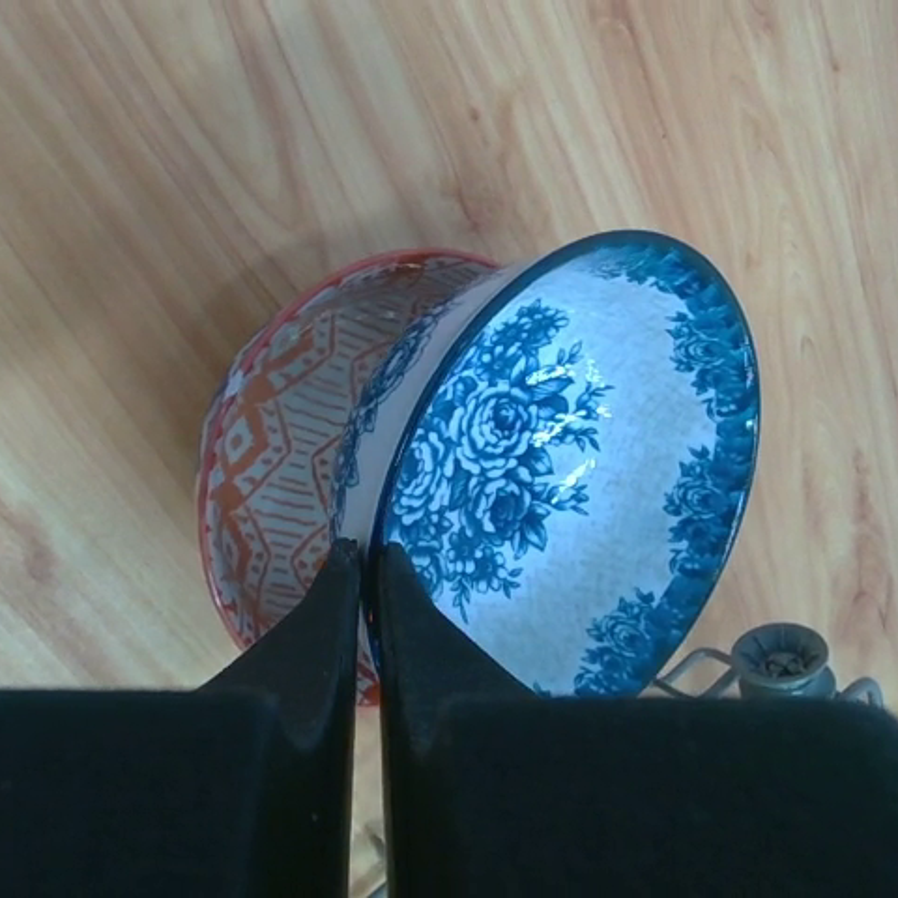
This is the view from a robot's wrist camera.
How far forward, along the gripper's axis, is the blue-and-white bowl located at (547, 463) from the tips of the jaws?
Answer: 4.4 cm
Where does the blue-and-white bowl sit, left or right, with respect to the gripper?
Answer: right
